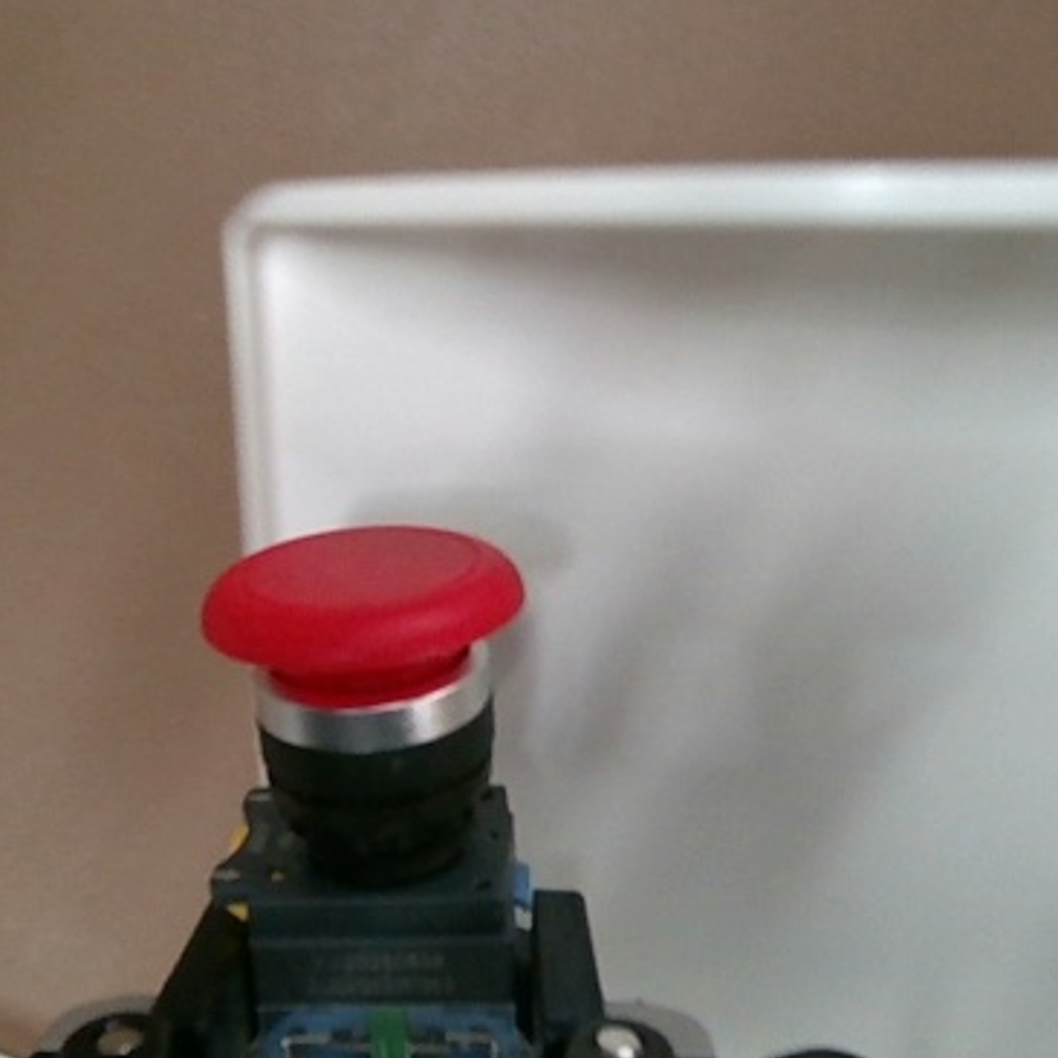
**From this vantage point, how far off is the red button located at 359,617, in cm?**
12.6

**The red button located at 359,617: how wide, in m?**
0.037

